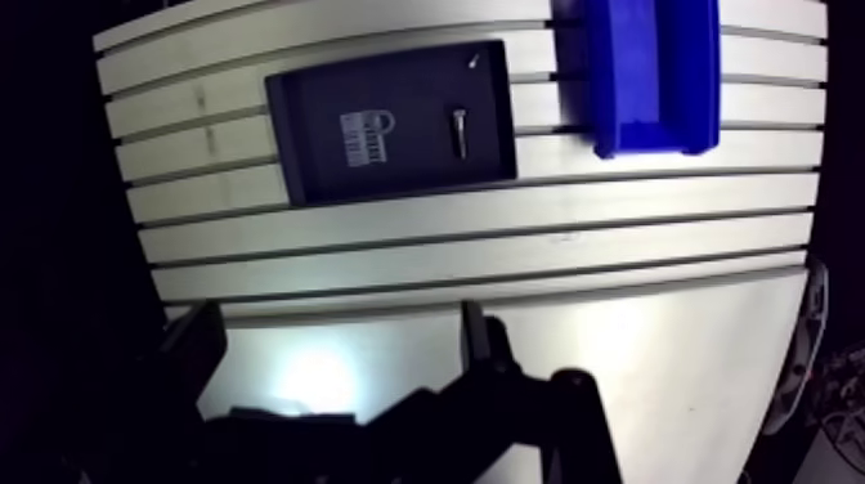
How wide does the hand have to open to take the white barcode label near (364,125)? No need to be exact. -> Best guess: 4 cm.
